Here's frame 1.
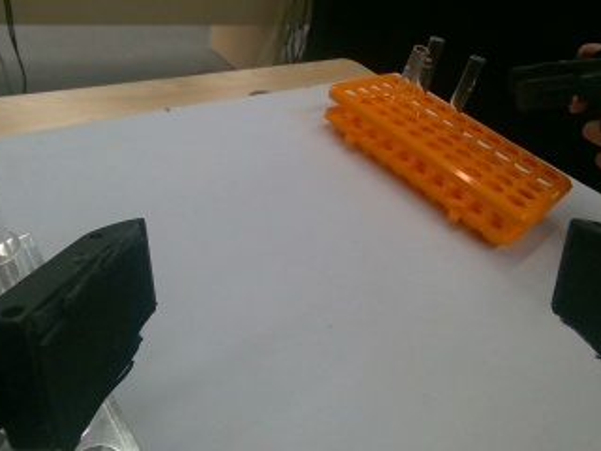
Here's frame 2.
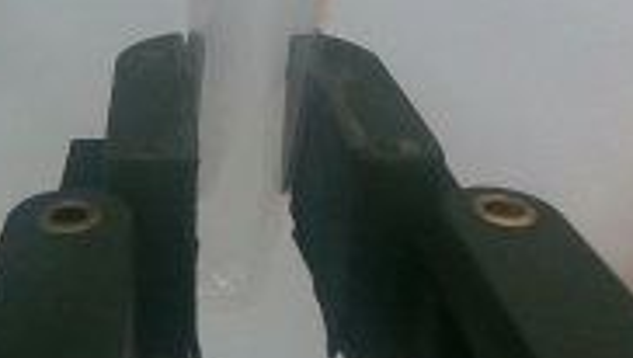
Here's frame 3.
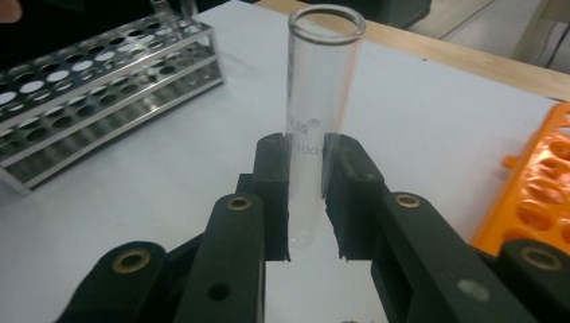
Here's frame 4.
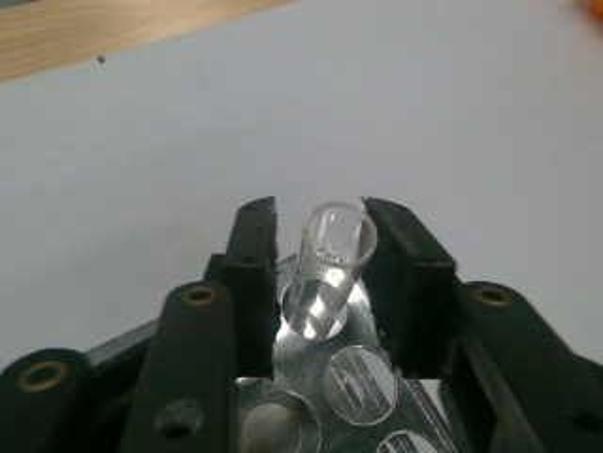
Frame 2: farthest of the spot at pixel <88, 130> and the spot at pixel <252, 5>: spot at pixel <88, 130>
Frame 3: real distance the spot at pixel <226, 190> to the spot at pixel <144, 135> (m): 0.132
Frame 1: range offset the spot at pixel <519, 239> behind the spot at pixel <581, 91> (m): 0.068
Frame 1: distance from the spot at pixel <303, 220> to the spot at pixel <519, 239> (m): 0.216
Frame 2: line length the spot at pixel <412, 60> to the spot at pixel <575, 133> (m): 0.063
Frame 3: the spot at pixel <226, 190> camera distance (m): 0.262
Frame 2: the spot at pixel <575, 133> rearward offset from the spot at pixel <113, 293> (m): 0.224
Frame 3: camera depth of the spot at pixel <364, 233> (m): 0.082
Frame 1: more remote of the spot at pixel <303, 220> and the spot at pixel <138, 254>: spot at pixel <303, 220>
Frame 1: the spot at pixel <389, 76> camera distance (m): 0.498
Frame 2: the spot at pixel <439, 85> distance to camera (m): 0.295
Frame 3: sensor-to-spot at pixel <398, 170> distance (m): 0.262
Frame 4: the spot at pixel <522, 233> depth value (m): 0.225
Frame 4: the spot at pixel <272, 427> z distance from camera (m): 0.090
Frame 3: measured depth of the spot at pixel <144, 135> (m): 0.323
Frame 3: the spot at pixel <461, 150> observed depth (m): 0.270
